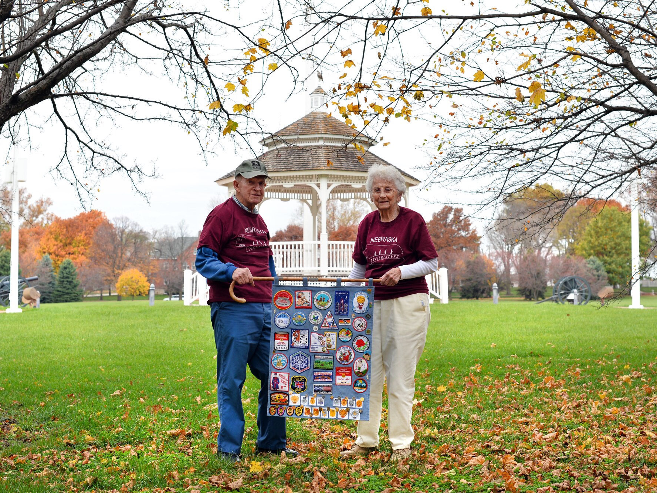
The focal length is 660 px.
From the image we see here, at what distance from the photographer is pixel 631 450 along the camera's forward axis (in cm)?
507

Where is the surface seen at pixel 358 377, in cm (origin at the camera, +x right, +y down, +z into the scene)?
(22, 96, 483)

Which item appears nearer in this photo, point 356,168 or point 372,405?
point 372,405

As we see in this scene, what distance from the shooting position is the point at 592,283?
36.8m

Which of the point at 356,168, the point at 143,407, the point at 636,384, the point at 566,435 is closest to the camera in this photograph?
the point at 566,435

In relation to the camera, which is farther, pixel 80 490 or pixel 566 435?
pixel 566 435

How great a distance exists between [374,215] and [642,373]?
19.7 ft

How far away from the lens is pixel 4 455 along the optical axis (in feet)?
17.5

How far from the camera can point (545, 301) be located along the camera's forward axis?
29.9 metres

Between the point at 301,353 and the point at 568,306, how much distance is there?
19285 mm

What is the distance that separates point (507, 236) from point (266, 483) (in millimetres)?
34703

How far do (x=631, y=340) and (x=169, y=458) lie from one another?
35.1ft

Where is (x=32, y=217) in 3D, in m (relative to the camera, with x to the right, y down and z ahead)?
(-21.60, -2.10, 48.17)

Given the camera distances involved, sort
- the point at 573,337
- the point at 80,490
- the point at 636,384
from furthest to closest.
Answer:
the point at 573,337
the point at 636,384
the point at 80,490

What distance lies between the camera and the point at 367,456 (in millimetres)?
5049

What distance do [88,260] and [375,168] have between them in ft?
157

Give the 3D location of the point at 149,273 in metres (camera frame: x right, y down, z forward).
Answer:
(-13.98, 2.14, 51.63)

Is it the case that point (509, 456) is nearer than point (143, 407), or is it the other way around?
point (509, 456)

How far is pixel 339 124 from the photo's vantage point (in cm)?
2198

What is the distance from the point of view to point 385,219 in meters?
5.05

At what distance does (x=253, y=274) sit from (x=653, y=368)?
725cm

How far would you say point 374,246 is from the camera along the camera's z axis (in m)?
5.02

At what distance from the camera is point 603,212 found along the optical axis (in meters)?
42.4
